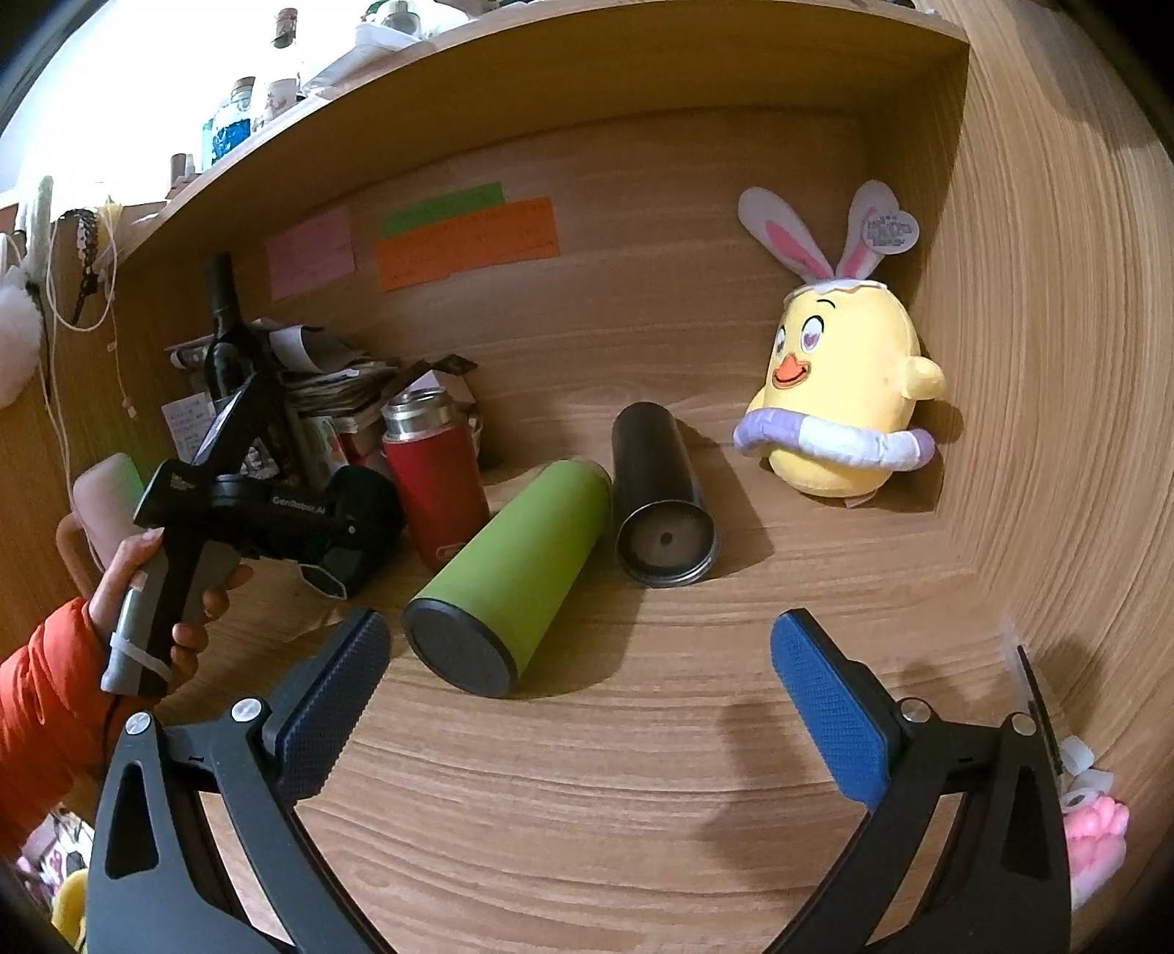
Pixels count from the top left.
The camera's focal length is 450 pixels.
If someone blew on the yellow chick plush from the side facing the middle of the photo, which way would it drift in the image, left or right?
right

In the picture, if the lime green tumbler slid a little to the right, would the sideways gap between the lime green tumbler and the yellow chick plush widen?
no

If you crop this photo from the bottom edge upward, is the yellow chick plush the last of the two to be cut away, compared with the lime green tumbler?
yes

